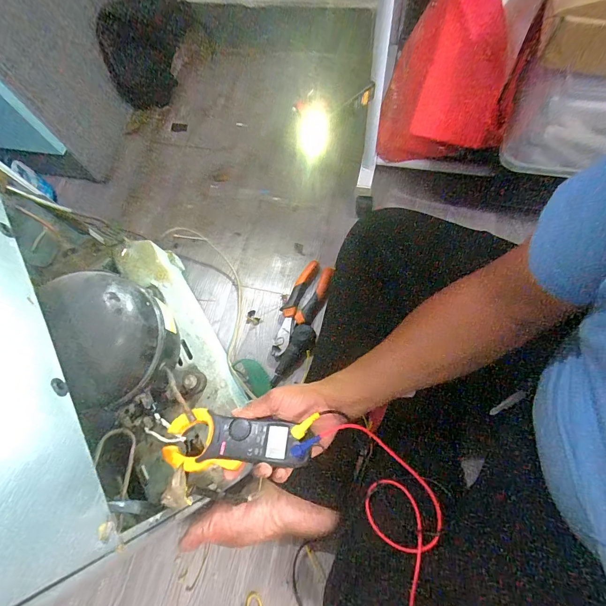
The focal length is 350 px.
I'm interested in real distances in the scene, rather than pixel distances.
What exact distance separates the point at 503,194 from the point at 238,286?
491 millimetres

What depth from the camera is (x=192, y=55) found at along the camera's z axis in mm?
661

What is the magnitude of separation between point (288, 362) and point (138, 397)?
9.44 inches

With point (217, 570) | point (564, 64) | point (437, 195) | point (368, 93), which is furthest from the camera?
point (437, 195)

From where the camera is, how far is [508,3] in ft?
1.48

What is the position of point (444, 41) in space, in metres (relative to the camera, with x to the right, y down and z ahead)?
(0.198, -0.365, 0.483)

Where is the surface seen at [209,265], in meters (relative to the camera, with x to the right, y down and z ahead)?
(-0.181, -0.072, 0.670)

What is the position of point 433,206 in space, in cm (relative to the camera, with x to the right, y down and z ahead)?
(24.6, -18.2, 65.4)

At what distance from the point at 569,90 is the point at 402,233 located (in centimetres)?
24.0

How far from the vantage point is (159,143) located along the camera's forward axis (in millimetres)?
755

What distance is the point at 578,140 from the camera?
0.42m

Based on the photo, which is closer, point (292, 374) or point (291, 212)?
point (292, 374)

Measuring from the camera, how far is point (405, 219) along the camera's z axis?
1.612 feet

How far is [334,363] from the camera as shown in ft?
1.87

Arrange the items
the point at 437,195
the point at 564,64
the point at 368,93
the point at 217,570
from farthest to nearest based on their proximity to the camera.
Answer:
the point at 437,195
the point at 217,570
the point at 368,93
the point at 564,64

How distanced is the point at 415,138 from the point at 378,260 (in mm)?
220

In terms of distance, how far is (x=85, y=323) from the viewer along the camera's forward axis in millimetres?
383

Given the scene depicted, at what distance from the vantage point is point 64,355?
0.37m

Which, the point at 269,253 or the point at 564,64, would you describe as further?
the point at 269,253

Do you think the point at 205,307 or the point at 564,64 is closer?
the point at 564,64

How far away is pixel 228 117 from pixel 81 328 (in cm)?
61.9

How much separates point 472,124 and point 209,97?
0.55 metres

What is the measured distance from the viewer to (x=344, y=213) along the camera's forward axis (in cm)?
66.8
